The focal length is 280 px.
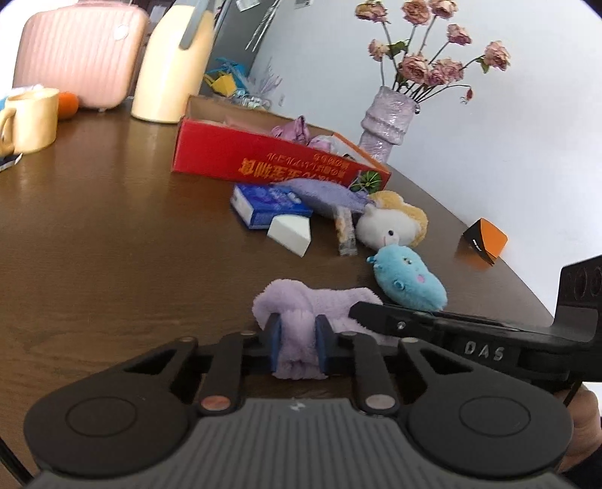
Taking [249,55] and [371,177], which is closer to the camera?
[371,177]

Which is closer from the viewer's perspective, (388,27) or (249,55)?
(388,27)

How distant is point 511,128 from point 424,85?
0.927 feet

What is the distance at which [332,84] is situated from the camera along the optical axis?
4.471ft

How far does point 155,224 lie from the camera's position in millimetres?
230

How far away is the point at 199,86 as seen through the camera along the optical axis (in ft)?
1.60

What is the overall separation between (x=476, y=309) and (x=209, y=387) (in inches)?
14.94

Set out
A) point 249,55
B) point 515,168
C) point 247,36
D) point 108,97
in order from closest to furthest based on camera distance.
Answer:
point 108,97 → point 515,168 → point 247,36 → point 249,55

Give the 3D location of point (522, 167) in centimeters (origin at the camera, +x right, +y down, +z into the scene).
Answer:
(60.2, -22.6, 55.6)

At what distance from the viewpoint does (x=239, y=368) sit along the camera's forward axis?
0.07m

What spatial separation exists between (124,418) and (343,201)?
31.5 cm

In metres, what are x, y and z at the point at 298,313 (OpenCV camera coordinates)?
(0.000, 0.032, 0.144)

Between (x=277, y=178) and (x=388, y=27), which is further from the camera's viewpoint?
(x=388, y=27)

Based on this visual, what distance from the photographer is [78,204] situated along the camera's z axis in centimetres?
20.6

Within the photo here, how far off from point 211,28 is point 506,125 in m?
0.79

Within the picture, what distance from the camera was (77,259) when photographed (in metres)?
0.16

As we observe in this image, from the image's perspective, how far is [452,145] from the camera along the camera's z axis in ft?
2.49

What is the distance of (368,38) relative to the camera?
1097 millimetres

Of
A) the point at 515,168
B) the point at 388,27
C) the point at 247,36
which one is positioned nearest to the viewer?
the point at 515,168

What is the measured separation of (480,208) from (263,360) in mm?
815

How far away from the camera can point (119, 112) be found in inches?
17.89

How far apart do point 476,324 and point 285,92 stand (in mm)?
2123

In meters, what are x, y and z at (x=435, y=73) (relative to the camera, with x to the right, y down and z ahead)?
(0.349, -0.455, 0.550)
